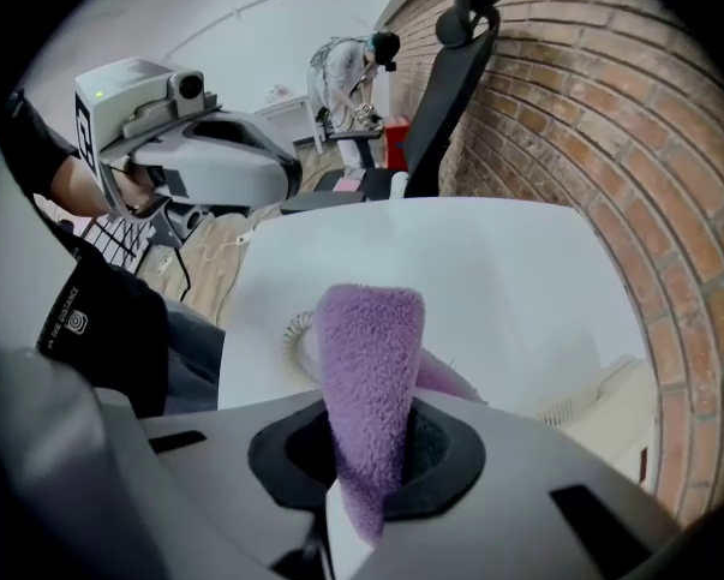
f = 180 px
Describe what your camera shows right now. A fuzzy cloth is held in the gripper above a white table, with a person holding another gripper device on the left and someone else bending over in the background.
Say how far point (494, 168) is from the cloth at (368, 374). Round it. approx. 0.72 m
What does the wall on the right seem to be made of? Brick
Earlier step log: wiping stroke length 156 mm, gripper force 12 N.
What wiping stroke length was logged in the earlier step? 156 mm
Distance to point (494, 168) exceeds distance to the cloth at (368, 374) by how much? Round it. approx. 0.39 m
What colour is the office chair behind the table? The office chair is black.
